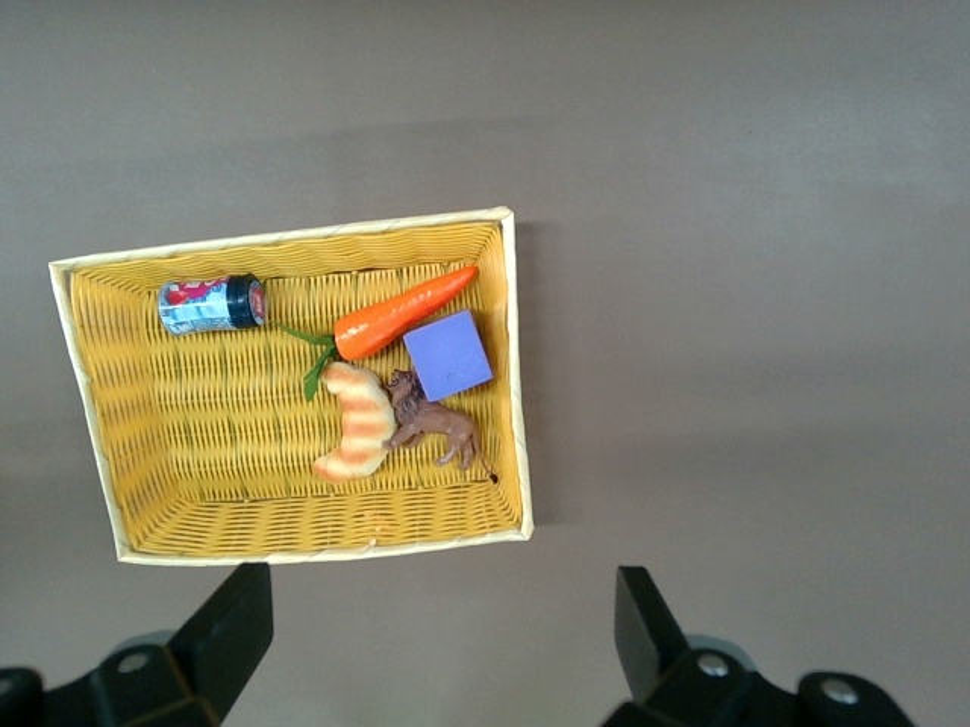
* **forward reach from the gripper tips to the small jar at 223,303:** 350 mm
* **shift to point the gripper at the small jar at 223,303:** Left 213 mm, then up 73 mm
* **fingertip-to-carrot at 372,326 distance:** 380 mm
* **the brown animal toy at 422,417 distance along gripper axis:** 371 mm
